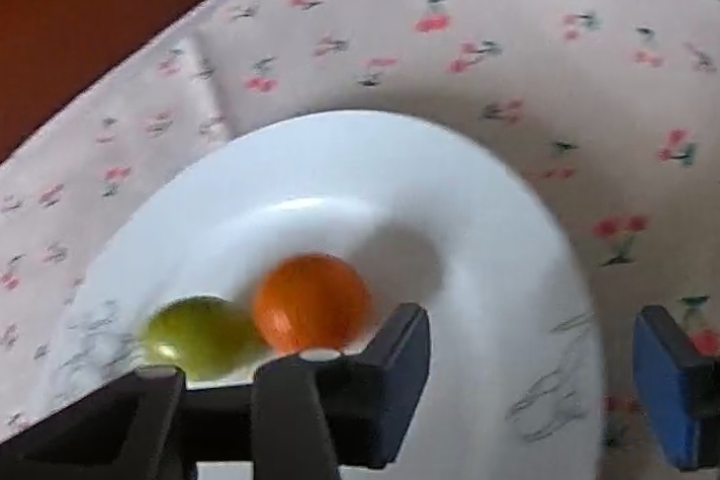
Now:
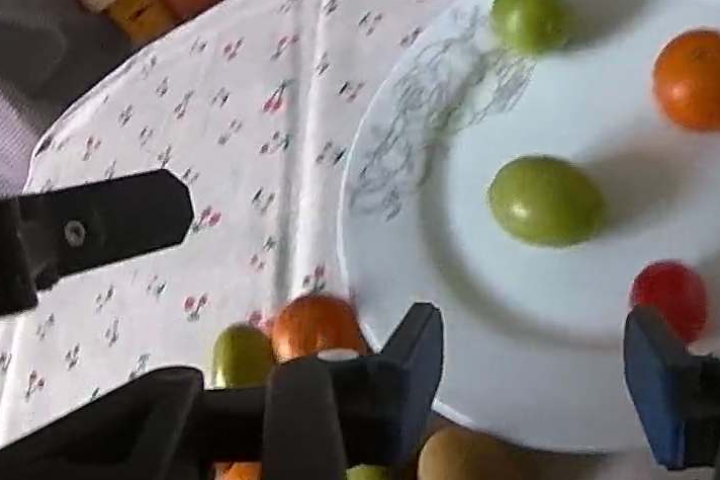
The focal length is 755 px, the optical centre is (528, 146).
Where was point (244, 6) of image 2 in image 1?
out of view
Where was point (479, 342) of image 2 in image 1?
out of view
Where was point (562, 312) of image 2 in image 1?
out of view
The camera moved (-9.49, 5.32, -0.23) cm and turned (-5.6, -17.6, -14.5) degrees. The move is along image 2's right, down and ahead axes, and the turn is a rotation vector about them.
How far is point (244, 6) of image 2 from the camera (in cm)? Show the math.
Same point in image 1: out of view, so can't triangulate
Depth by eye ≈ 40.8 cm
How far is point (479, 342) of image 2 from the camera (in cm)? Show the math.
Same point in image 1: out of view, so can't triangulate
Depth by eye ≈ 21.8 cm
